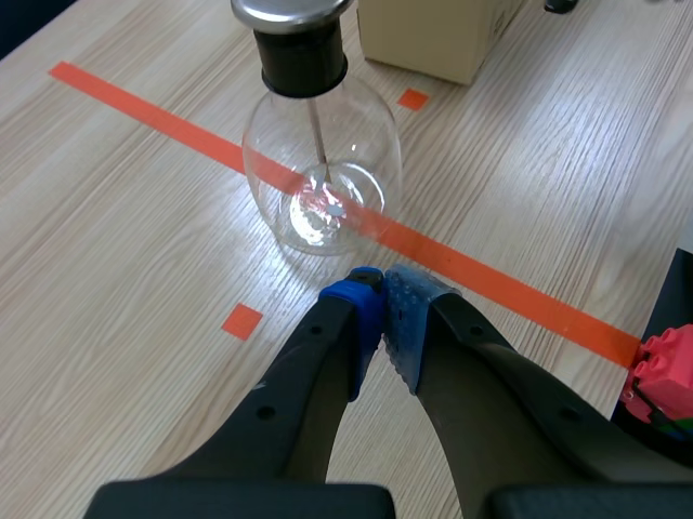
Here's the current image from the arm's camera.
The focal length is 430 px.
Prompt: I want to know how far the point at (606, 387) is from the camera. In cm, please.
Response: about 23.2 centimeters

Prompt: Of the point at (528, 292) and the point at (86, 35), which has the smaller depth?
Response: the point at (528, 292)

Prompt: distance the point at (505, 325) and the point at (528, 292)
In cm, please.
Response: about 2.7 centimeters

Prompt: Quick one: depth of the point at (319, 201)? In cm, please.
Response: about 23.8 centimeters

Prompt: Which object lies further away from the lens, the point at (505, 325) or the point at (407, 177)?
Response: the point at (407, 177)

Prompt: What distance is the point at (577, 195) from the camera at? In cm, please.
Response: about 28.6 centimeters

